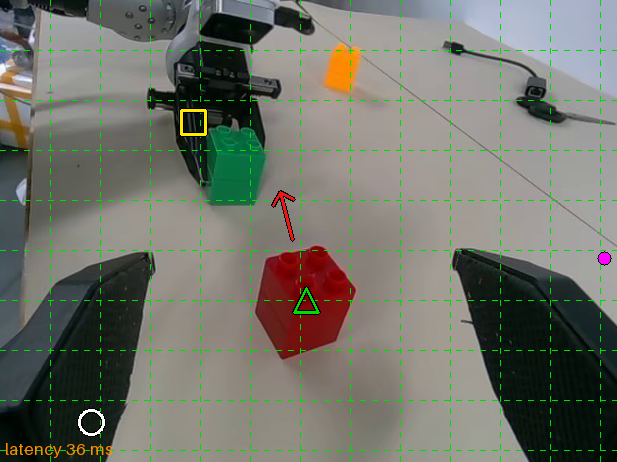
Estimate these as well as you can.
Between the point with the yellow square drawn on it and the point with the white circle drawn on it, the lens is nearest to the point with the white circle drawn on it.
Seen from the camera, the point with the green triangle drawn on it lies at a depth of 7.4 inches.
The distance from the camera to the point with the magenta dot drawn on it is 13.1 inches.
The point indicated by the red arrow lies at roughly 12.3 inches from the camera.
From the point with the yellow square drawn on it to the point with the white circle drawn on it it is 10.2 inches.
